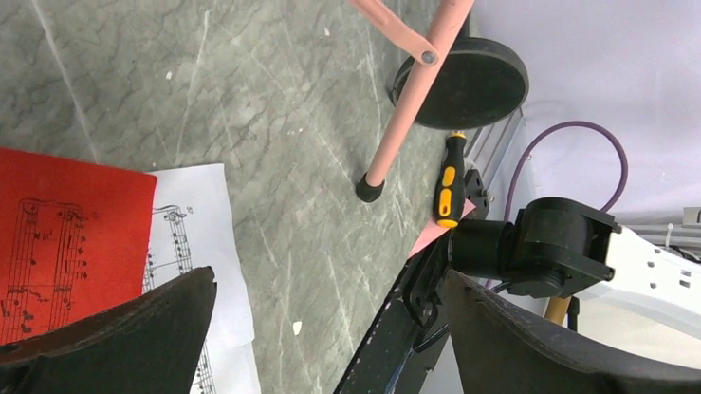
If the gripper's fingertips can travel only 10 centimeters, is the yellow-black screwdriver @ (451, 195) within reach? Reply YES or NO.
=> NO.
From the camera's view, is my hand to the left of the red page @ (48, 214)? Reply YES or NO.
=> NO.
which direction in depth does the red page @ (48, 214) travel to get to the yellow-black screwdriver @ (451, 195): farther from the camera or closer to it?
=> Farther.
